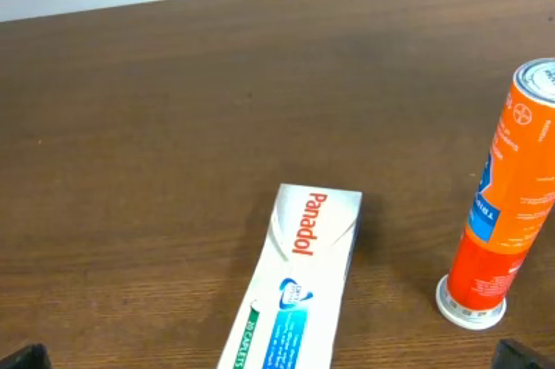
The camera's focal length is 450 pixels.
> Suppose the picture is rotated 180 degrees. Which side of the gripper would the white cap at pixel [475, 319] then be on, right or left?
left
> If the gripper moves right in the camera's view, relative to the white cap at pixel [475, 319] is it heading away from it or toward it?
toward it
